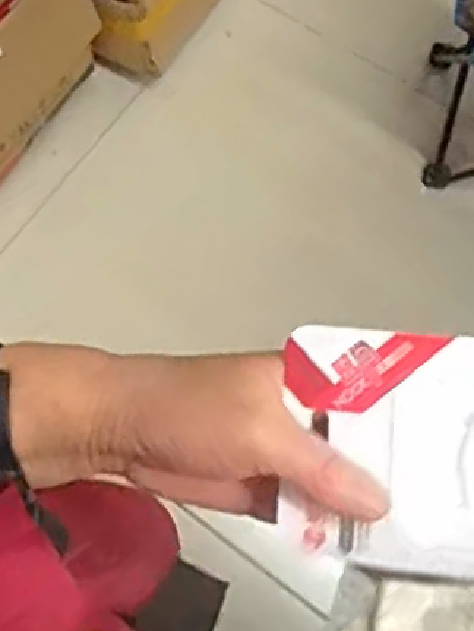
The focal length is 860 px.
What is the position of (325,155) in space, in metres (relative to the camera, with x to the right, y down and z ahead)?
(0.152, -0.275, 1.473)

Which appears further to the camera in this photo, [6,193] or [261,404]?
[6,193]

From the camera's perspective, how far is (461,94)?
1.398 meters

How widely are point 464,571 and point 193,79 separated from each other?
123.6 cm

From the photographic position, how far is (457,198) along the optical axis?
1472 mm

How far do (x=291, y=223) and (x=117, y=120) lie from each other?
35.2cm

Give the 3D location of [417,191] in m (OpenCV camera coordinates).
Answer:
(0.305, -0.212, 1.467)

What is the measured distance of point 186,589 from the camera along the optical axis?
44.5 cm

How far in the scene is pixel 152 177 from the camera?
1.464m

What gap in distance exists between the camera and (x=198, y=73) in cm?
145.9

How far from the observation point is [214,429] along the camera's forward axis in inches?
12.77

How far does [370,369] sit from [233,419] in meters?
0.055

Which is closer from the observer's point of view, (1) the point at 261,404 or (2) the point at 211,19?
(1) the point at 261,404

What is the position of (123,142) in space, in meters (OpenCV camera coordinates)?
(-0.194, -0.295, 1.443)

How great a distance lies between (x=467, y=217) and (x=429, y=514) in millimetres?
1220

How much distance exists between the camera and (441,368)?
1.078 ft

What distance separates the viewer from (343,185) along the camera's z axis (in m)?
1.484

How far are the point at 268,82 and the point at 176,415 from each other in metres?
1.195

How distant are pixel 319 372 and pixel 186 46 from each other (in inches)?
50.50

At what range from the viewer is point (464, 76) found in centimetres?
135.3
